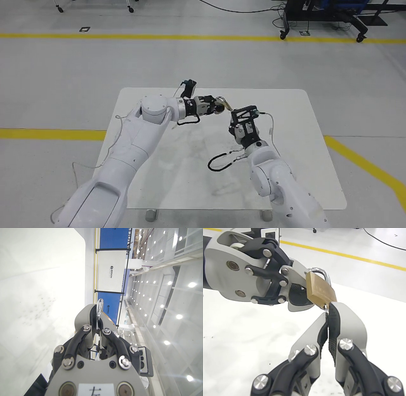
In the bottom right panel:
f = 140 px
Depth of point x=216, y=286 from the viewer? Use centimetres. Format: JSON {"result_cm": 16.4}
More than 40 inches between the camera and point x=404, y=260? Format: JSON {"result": true}
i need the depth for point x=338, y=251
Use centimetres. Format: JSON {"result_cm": 216.4}
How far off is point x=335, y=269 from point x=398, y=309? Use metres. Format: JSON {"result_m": 1.556}
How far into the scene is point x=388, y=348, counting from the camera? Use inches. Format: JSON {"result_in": 12.7}
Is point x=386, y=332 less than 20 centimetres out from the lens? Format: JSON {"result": false}
